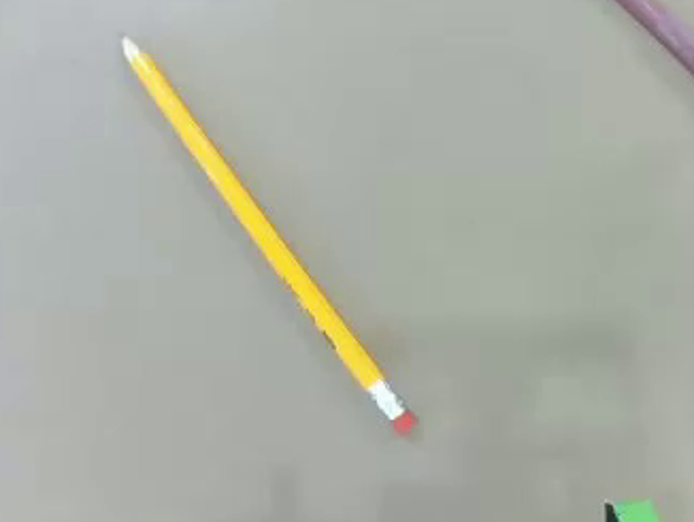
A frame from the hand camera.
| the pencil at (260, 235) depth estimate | 26.1 centimetres. |
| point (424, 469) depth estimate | 24.2 centimetres. |
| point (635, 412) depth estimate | 23.1 centimetres. |
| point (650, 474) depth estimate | 22.6 centimetres. |
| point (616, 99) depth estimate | 25.1 centimetres. |
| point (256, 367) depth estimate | 25.9 centimetres. |
